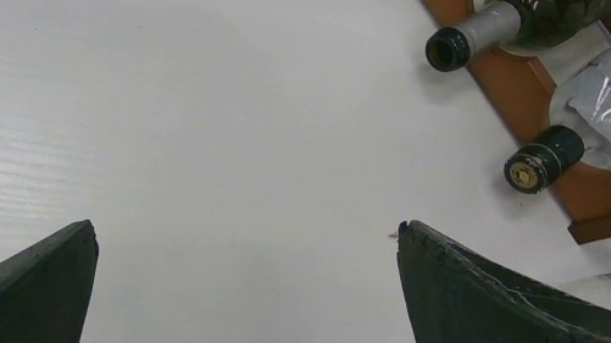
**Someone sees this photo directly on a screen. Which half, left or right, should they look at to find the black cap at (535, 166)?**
right

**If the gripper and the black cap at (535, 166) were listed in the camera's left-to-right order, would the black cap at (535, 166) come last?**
yes

